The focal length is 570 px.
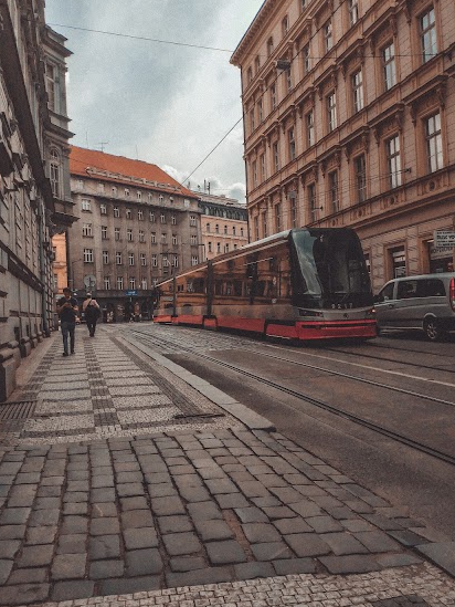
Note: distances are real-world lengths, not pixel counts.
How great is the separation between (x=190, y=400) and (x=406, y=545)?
4.09 metres

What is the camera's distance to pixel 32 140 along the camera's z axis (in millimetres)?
17452

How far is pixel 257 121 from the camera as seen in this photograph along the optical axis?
131ft

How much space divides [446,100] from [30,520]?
67.8ft

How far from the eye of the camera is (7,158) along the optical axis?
24.8ft

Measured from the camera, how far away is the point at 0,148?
7.09 meters

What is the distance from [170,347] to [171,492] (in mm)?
11987

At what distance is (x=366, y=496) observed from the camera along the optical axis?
3.65 meters

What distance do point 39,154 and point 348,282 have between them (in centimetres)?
1209

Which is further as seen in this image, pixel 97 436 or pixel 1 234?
pixel 1 234

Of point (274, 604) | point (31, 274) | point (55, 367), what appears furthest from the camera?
point (31, 274)

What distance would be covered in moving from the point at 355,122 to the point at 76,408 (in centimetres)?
2317

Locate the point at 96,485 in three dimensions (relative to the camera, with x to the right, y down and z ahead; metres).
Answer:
(-0.86, 1.20, 3.79)

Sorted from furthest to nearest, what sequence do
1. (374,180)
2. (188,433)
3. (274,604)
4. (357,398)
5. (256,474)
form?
(374,180), (357,398), (188,433), (256,474), (274,604)

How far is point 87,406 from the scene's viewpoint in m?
6.55

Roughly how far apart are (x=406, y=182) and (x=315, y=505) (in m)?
20.5

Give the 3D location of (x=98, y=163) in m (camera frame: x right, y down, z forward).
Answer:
(-16.96, -18.51, 74.87)

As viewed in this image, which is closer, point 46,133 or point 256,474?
point 256,474

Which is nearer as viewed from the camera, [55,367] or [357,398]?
[357,398]

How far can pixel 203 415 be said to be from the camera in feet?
19.2

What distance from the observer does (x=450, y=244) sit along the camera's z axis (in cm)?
1879

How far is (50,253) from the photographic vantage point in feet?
93.3

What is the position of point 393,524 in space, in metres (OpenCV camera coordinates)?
(0.93, 1.23, 3.17)
